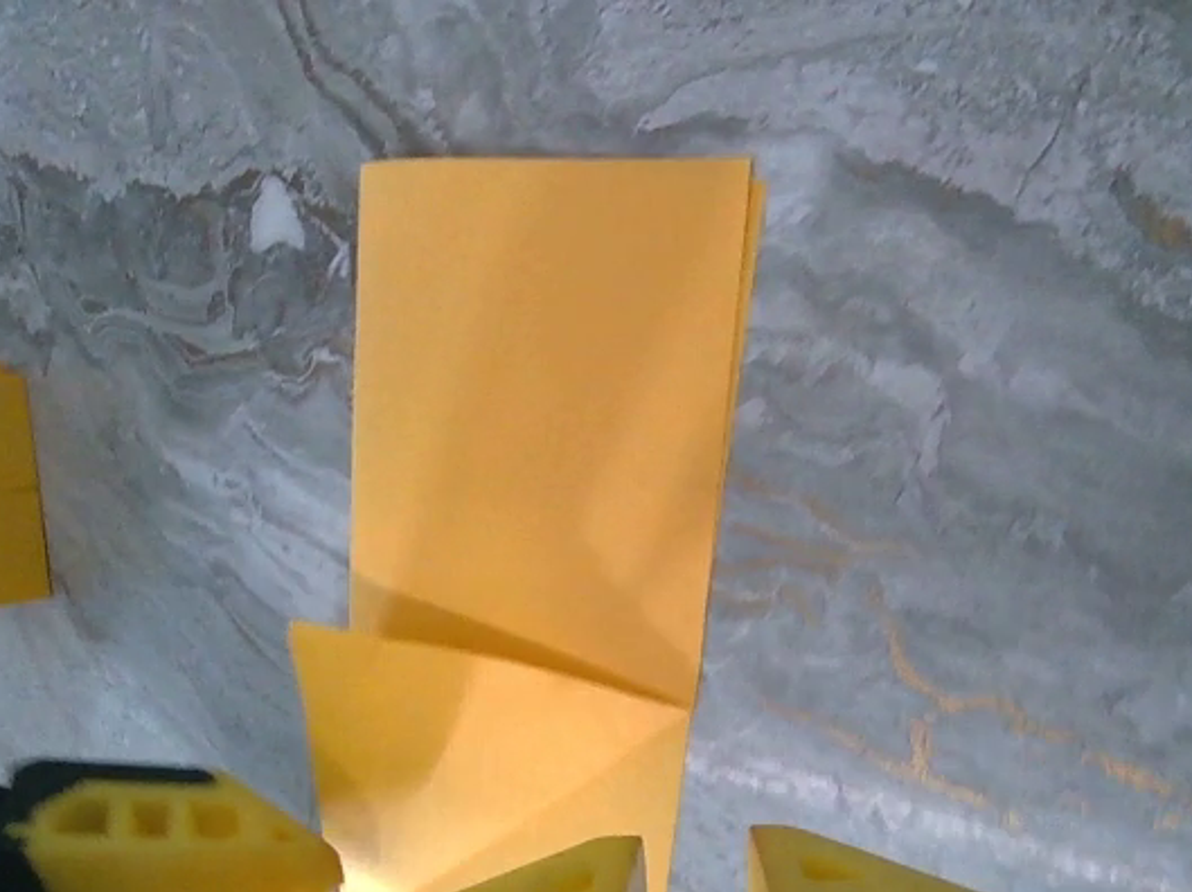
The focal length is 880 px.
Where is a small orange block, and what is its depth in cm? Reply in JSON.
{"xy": [5, 562], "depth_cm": 29.3}
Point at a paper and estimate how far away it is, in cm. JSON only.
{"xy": [553, 336], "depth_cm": 17.4}
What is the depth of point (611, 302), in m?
0.165
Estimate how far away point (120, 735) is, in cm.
29.4
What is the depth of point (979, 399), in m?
0.133
